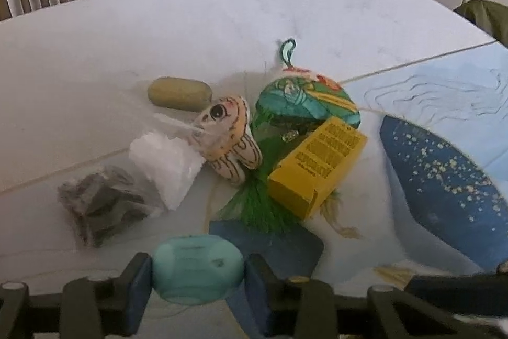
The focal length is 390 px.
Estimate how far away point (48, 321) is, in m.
0.090
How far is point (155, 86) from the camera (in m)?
0.311
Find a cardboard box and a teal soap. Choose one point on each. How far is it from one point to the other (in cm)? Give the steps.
Cardboard box: at (309, 174), depth ~ 22.5 cm
Teal soap: at (196, 268), depth ~ 14.7 cm
Gap across the image ~ 7.5 cm
Depth gap = 22.5 - 14.7 = 7.8 cm
Distance = sqrt(gap across the image**2 + depth gap**2) = sqrt(7.5**2 + 7.8**2) = 10.8 cm
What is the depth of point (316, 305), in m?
0.089
